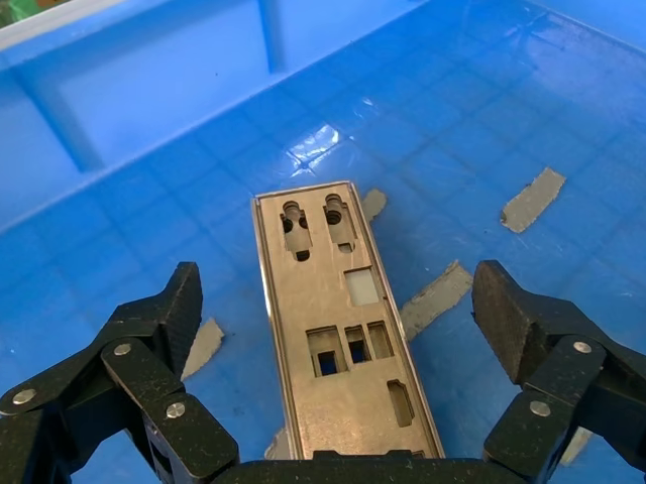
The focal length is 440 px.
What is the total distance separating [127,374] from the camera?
9.7 centimetres

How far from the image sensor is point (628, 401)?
0.325 feet

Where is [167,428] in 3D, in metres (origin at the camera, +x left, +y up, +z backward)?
(0.030, -0.036, -0.083)

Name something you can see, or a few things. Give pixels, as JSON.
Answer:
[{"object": "plate", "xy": [336, 333]}]

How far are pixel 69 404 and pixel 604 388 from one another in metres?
0.121

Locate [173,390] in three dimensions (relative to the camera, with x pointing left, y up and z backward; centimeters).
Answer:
(3.2, -3.2, -9.2)

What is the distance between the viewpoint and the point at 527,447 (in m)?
0.078

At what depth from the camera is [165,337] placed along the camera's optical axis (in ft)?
0.395

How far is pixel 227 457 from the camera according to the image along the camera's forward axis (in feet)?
0.252

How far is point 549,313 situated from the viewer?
12.6cm

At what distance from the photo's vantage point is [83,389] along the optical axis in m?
0.099

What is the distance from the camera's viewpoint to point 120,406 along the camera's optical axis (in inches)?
4.05
